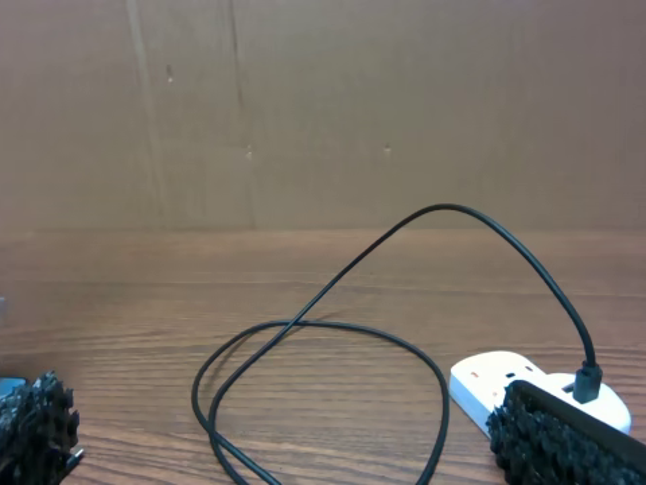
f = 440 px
Question: Fingertips to the thin black charger connector at (588, 375): how far? (Unit: millimeters)
Answer: 216 mm

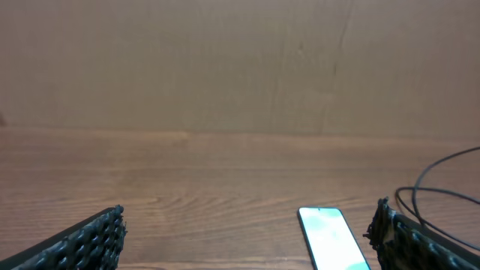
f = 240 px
Question: Fingertips to the phone at (334, 248): how far? (Unit: millimeters)
Answer: 320 mm

